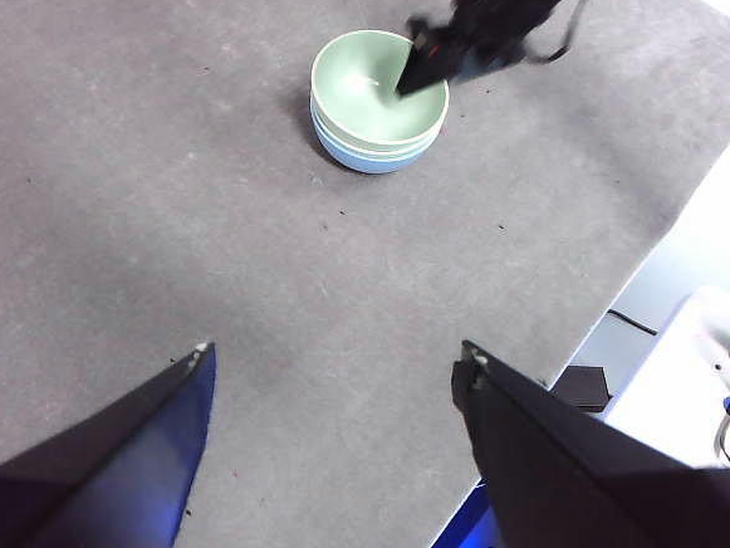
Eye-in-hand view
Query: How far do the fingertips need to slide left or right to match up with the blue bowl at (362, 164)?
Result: 2.5 cm right or so.
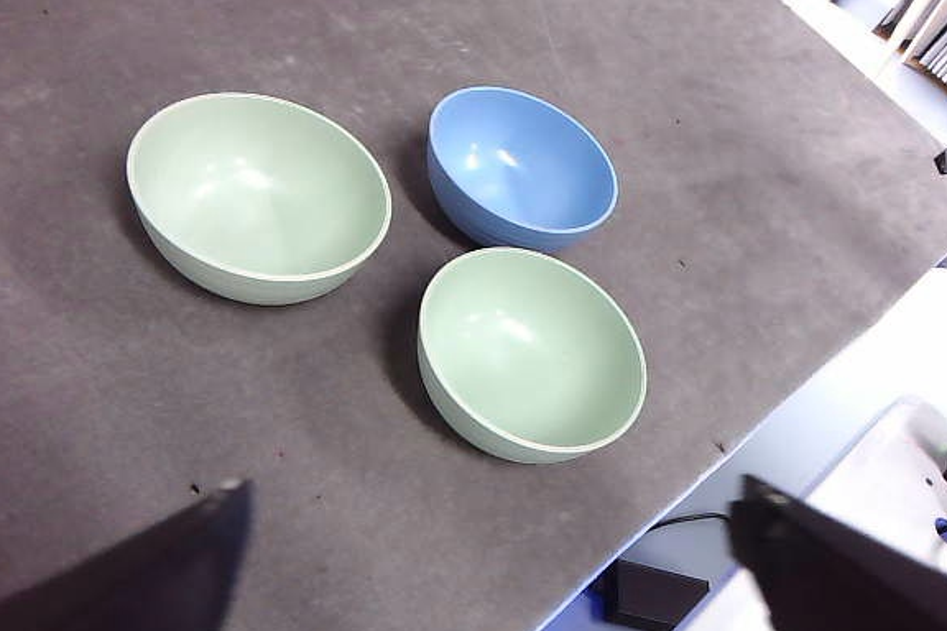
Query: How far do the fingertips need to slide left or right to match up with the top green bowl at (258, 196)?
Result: 14.3 cm left or so.
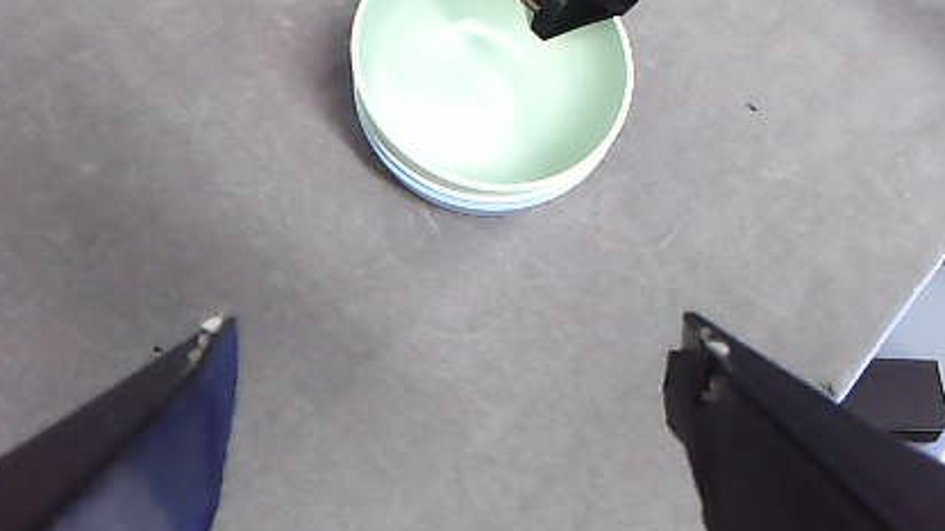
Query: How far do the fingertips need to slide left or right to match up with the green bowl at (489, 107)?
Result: 1.7 cm right or so.
